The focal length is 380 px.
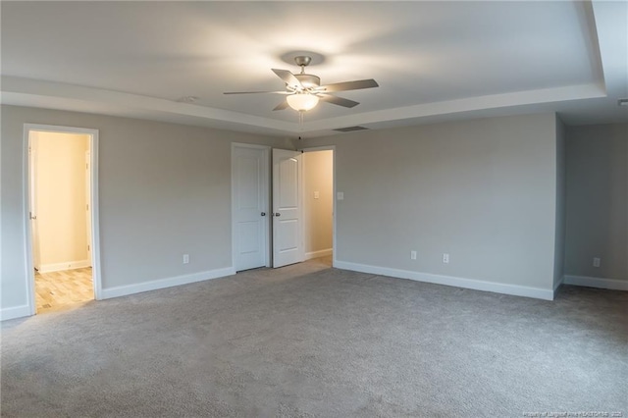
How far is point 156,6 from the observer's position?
7.20 ft

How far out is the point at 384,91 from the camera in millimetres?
4160

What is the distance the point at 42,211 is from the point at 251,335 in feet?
16.1

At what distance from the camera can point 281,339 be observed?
11.3ft

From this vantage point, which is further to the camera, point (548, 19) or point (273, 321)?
point (273, 321)

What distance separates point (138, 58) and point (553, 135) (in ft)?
14.6

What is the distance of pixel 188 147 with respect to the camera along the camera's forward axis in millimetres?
5422

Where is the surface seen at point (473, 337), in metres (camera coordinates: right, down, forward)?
(1.45, 1.16, 3.48)

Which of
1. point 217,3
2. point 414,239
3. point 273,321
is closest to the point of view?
point 217,3

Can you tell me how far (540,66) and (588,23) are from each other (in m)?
0.92

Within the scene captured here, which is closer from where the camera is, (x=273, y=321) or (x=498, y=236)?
(x=273, y=321)

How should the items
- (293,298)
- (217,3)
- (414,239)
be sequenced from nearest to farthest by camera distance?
1. (217,3)
2. (293,298)
3. (414,239)

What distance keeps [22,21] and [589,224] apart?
260 inches

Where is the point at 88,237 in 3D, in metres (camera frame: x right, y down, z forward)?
(-3.98, 0.51, 6.75)

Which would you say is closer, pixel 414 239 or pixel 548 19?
pixel 548 19

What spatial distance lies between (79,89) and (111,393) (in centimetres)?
295

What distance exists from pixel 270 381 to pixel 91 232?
3.18 meters

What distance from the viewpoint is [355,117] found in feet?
17.8

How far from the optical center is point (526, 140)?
4.67m

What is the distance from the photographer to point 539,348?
3219 millimetres

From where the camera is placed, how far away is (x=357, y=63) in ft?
10.6

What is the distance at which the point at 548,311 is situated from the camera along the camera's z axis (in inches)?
164

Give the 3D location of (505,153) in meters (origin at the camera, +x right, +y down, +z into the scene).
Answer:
(2.42, -0.70, 4.83)
